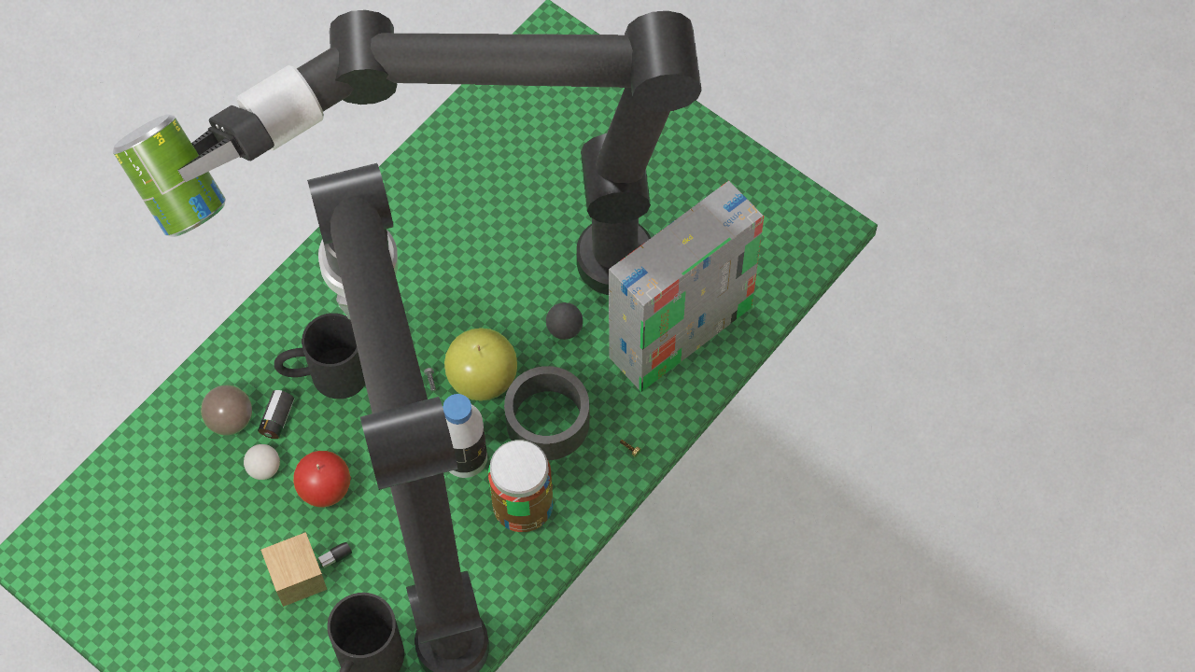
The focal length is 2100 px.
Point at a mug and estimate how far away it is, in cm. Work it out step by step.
Location: (328, 357)
Edges: (302, 334), (360, 390)
Apparent size = √((360 − 302)² + (390 − 334)²) = 81 px
Physical size ≈ 9.3 cm
Distance from the camera = focal length × physical size / apparent size = 2100 × 9.3 / 81 = 241.1 cm
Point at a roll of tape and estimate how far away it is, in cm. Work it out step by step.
Location: (552, 384)
Edges: (544, 366), (549, 459)
Apparent size = √((549 − 544)² + (459 − 366)²) = 93 px
Physical size ≈ 10.5 cm
Distance from the camera = focal length × physical size / apparent size = 2100 × 10.5 / 93 = 237.1 cm
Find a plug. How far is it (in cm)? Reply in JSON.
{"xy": [335, 554], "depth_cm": 230.4}
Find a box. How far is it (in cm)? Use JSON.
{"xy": [683, 286], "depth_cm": 224.2}
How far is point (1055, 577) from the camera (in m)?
3.050
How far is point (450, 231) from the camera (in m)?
2.495
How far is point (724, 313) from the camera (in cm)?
239.7
